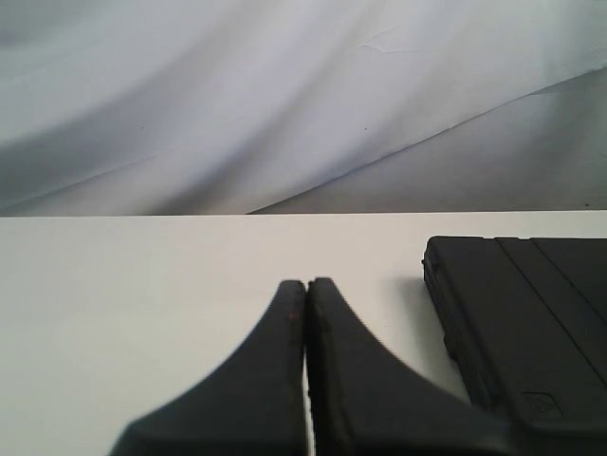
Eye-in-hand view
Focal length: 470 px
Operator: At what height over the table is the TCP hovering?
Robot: The fingertips are 21.5 cm off the table.
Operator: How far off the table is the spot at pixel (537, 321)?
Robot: Relative to the table, the height of the spot at pixel (537, 321) is 5.6 cm.
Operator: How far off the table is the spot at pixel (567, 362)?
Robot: Measured up from the table, the spot at pixel (567, 362) is at 5.6 cm.
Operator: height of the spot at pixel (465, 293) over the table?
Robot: Relative to the table, the height of the spot at pixel (465, 293) is 5.5 cm.
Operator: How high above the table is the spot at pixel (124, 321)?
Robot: Relative to the table, the height of the spot at pixel (124, 321) is 0.0 cm.
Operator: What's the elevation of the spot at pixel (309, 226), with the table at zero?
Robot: The spot at pixel (309, 226) is 0.0 cm above the table.
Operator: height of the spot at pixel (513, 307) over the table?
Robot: Relative to the table, the height of the spot at pixel (513, 307) is 5.5 cm.
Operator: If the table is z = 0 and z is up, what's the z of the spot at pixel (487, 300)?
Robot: Relative to the table, the height of the spot at pixel (487, 300) is 5.6 cm.
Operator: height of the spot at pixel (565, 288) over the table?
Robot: The spot at pixel (565, 288) is 5.5 cm above the table.
